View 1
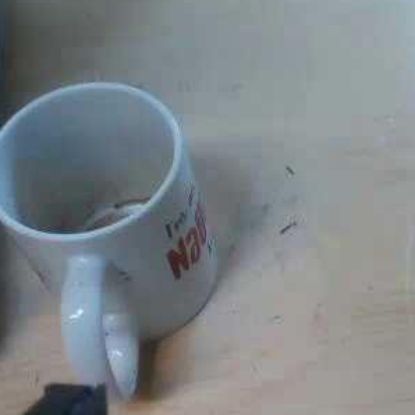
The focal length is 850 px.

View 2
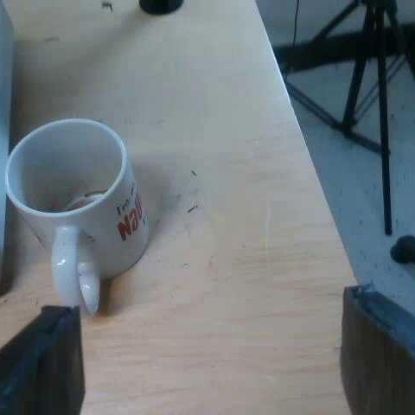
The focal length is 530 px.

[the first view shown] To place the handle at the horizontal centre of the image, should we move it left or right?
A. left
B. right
B.

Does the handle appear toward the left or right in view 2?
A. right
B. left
B.

